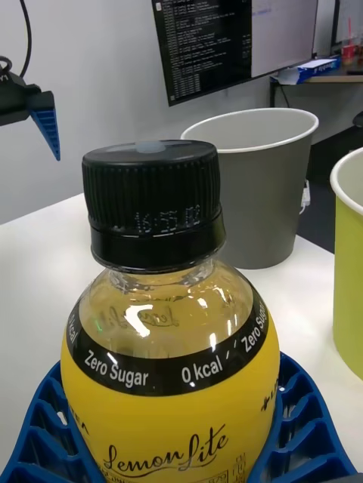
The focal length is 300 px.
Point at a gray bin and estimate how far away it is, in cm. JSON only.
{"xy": [265, 196], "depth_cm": 43.0}
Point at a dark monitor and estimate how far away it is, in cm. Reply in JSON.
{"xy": [227, 37], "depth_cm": 164.1}
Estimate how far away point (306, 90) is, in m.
2.522
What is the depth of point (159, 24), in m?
1.422
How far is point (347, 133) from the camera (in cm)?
298.9
